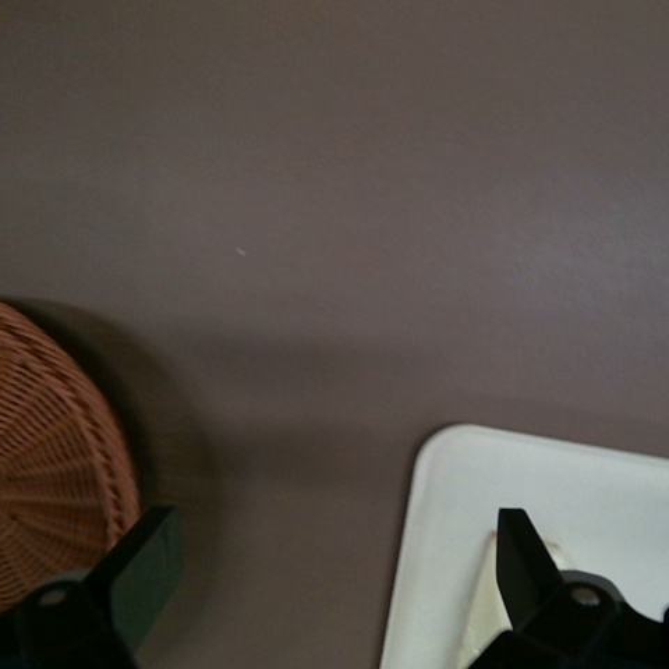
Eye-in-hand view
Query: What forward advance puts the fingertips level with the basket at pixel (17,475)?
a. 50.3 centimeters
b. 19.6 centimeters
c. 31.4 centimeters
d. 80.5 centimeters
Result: b. 19.6 centimeters
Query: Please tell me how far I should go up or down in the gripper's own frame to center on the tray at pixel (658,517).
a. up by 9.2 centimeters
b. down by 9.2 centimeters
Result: b. down by 9.2 centimeters
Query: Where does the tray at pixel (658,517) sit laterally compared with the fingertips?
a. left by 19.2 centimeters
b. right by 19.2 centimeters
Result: b. right by 19.2 centimeters
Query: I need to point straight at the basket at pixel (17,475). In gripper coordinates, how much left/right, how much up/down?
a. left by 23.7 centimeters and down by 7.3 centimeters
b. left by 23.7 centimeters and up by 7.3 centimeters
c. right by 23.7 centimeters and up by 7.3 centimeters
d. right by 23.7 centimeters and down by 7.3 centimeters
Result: a. left by 23.7 centimeters and down by 7.3 centimeters
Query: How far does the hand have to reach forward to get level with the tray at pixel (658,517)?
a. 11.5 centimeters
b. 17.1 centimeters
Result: b. 17.1 centimeters
